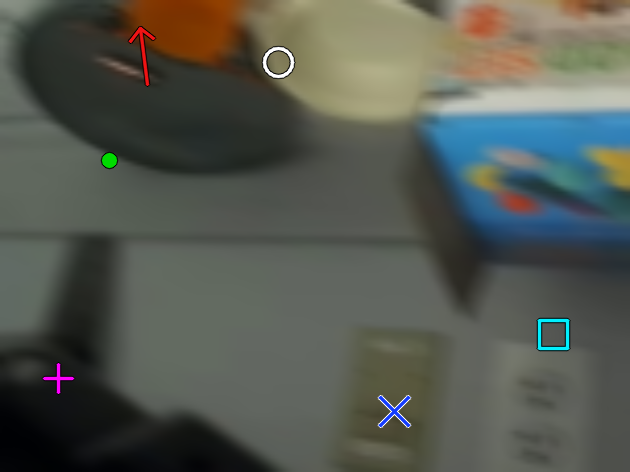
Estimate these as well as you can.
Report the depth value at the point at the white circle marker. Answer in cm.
Approximately 80.0 centimetres
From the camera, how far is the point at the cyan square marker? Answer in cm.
Approximately 80.1 centimetres
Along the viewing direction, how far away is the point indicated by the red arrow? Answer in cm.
Approximately 71.5 centimetres
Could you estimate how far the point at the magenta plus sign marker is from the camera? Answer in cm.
Approximately 11.3 centimetres
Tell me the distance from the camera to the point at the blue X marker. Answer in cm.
Approximately 81.0 centimetres
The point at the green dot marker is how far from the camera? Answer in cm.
Approximately 106.4 centimetres
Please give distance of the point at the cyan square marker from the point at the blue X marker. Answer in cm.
Approximately 13.3 centimetres
